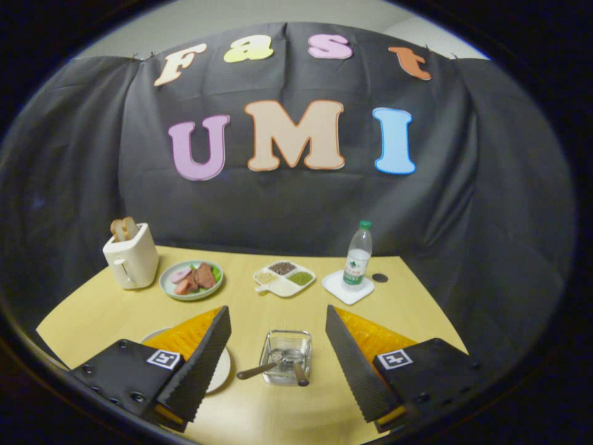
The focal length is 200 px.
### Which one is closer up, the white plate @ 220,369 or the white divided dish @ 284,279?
The white plate

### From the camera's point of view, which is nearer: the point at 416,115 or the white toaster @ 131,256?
The white toaster @ 131,256

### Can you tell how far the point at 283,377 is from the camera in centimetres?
25.0 cm

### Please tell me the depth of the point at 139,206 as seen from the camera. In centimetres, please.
80.3 cm

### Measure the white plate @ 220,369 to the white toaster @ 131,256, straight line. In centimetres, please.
43.5 cm

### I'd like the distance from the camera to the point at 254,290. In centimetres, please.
54.4 cm

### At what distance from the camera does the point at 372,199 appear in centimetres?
71.4 cm

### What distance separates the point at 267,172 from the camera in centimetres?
72.2 cm

